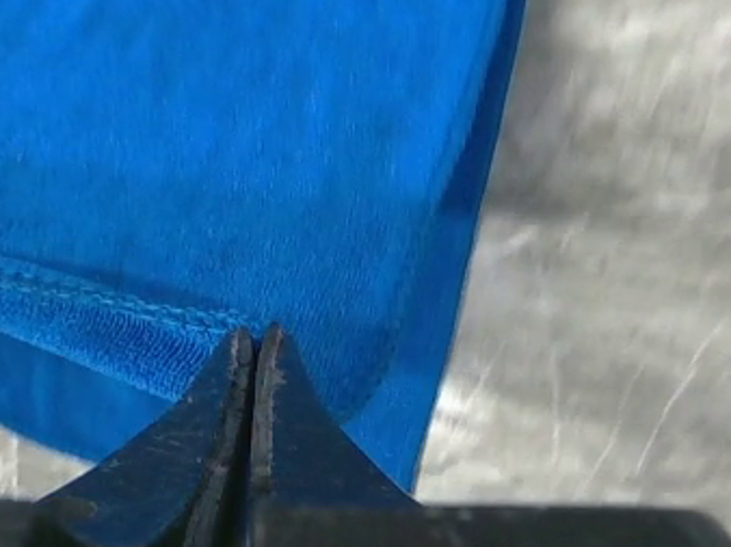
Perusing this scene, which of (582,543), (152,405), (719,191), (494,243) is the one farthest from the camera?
(152,405)

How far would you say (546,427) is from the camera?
10.31 inches

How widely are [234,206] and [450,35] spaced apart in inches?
3.17

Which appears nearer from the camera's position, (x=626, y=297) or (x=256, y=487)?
(x=256, y=487)

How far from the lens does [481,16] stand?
24.7 centimetres

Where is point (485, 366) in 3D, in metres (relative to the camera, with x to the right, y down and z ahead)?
(0.036, 0.028, 0.266)

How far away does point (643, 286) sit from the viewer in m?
0.249

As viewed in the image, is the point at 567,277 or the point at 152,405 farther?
the point at 152,405

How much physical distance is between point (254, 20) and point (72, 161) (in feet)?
0.238

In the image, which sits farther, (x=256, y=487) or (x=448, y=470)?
(x=448, y=470)

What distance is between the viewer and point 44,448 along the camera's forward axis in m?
0.323

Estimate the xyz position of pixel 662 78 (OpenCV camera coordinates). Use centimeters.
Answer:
(8.2, -5.4, 24.1)

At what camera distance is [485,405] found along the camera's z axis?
0.267 metres

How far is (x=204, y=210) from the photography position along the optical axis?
0.252m

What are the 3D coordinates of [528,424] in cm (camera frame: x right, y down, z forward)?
(4.9, 4.6, 26.3)

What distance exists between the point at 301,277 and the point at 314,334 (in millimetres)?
17

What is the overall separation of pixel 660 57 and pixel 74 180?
0.578 ft

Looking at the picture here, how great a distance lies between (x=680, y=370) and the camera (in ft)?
0.815

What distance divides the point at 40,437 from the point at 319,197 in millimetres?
158

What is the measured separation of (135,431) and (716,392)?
19.1 cm

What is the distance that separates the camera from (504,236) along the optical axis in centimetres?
25.9

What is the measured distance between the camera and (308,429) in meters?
0.098

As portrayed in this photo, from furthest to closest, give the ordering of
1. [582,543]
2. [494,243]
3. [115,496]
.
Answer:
1. [494,243]
2. [115,496]
3. [582,543]
